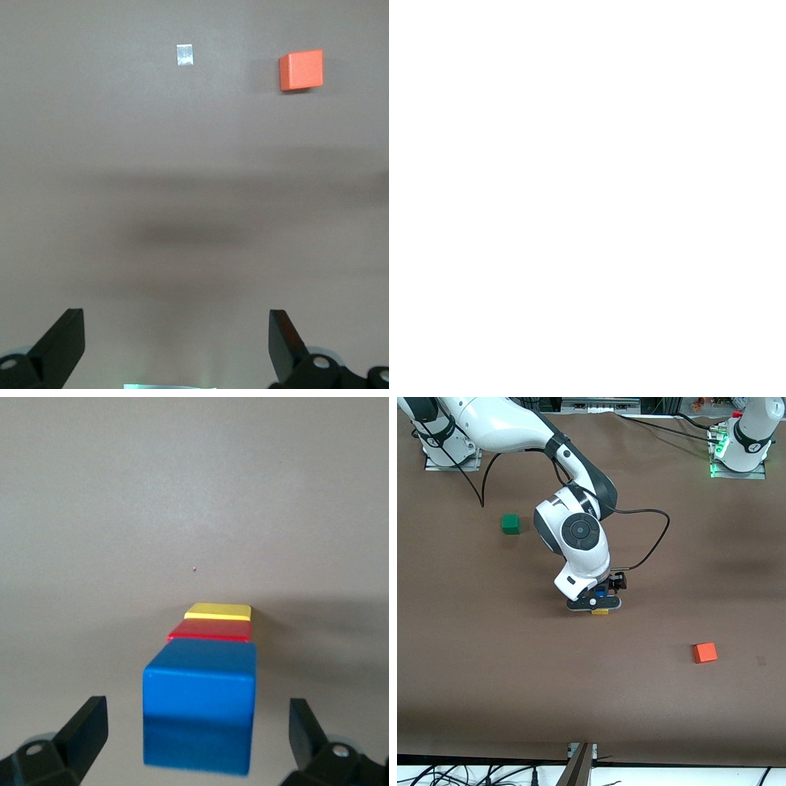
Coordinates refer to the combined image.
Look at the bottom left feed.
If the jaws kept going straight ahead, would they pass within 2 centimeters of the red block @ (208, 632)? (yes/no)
No

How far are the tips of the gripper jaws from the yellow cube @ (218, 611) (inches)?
Around 3.8 inches, I'd say.

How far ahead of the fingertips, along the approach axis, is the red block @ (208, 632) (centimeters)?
Still 1.8 centimeters.

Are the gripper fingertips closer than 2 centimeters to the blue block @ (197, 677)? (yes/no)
No

